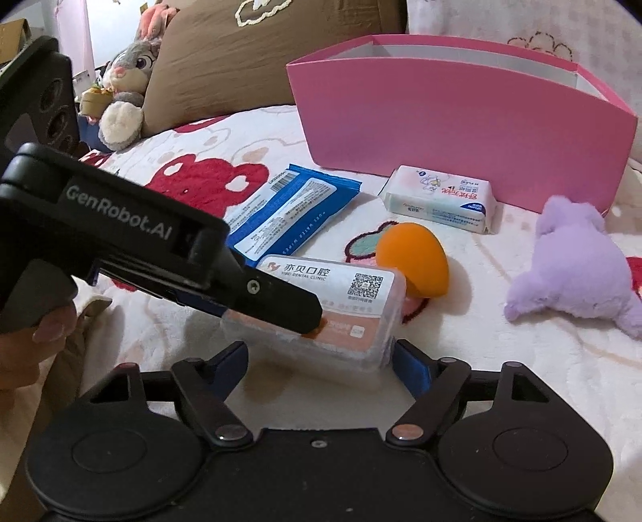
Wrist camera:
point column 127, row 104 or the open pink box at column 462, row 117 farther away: point column 127, row 104
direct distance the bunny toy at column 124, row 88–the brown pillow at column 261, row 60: 439 mm
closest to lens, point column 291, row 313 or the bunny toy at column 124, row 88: point column 291, row 313
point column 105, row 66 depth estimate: 899 mm
